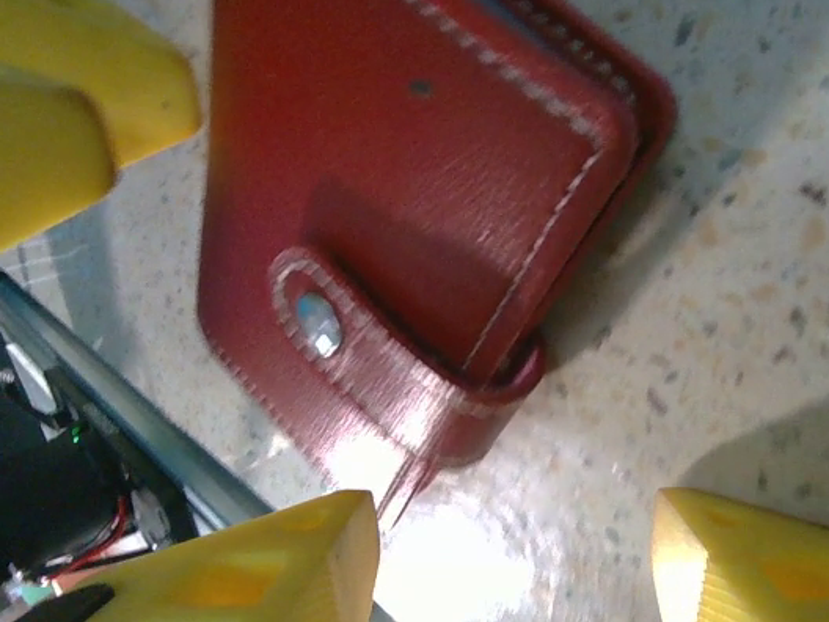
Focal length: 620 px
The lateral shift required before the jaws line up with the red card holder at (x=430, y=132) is 0.010 metres left.
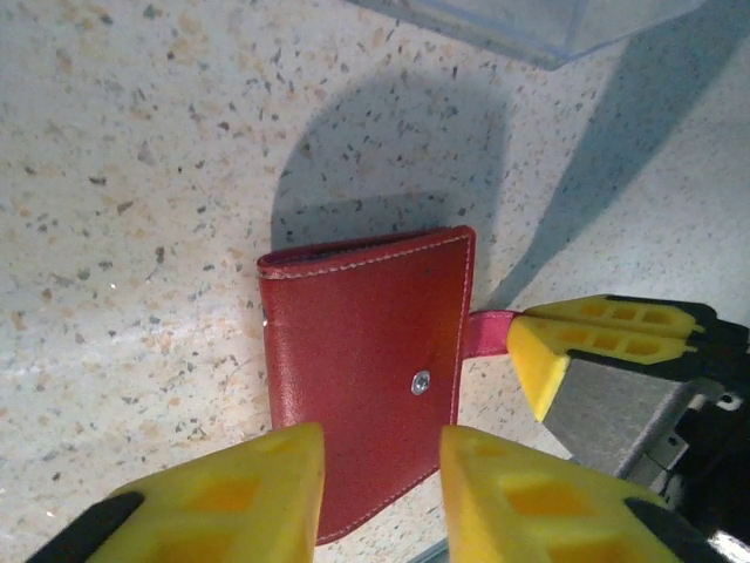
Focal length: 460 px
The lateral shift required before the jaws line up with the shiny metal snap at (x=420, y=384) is 0.013 metres right.
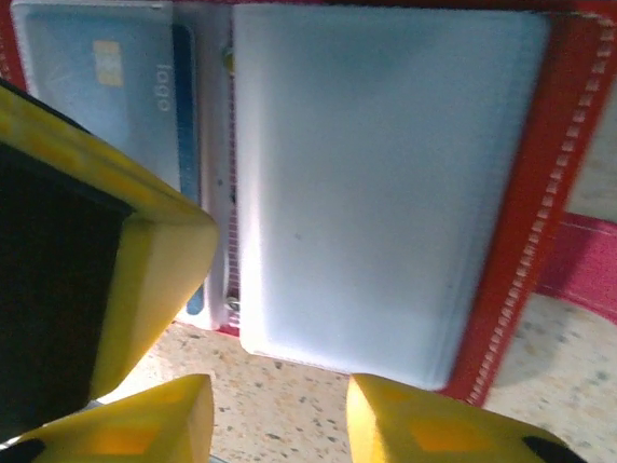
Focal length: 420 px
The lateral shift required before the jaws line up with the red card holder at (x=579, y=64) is 0.056 metres right.
